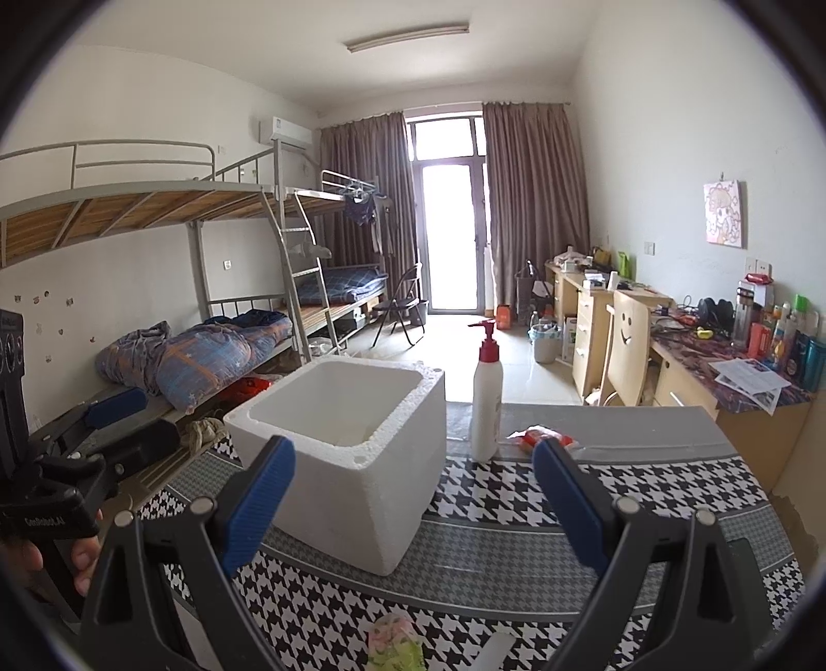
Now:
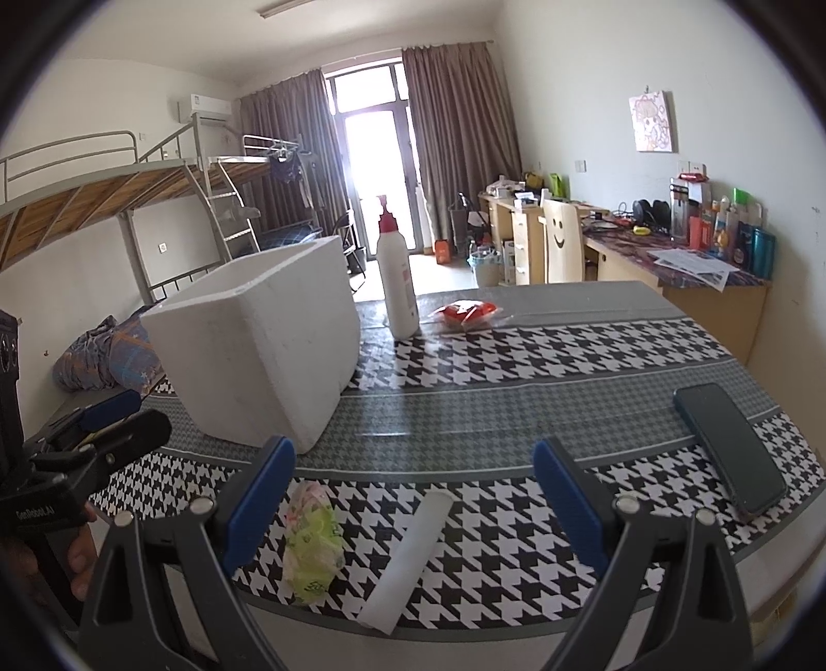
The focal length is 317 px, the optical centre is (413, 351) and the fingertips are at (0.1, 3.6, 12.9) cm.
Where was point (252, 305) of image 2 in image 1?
[372, 476]
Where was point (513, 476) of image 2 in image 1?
[565, 620]
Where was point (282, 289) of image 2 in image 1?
[398, 450]
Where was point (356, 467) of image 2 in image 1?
[434, 597]
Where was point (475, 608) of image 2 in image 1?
out of view
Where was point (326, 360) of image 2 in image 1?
[416, 494]
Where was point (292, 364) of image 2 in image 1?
[392, 508]
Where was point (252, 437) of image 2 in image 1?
[332, 550]
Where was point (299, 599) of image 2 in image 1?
out of view
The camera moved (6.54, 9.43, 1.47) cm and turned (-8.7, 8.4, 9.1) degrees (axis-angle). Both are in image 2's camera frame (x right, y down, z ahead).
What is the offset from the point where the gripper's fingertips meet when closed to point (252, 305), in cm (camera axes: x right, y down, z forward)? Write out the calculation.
Same point in image 1: (372, 476)
Lens distortion: too large to triangulate
Estimated depth ~ 20.2 cm
Right of the camera ~ -11.4 cm
Down from the camera ~ -3.3 cm
From the fingertips = (right, down, depth) - fingertips = (-11.4, -3.3, 20.2) - (0.1, 3.6, 12.9) = (-11.5, -6.9, 7.3) cm
Between the fingers? no
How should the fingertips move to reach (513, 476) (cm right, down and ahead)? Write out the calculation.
Same point in image 1: (565, 620)
Lens distortion: too large to triangulate
Estimated depth ~ 22.2 cm
Right of the camera ~ 7.7 cm
Down from the camera ~ 9.6 cm
From the fingertips = (right, down, depth) - fingertips = (7.7, 9.6, 22.2) - (0.1, 3.6, 12.9) = (7.6, 6.0, 9.3) cm
Between the fingers? no
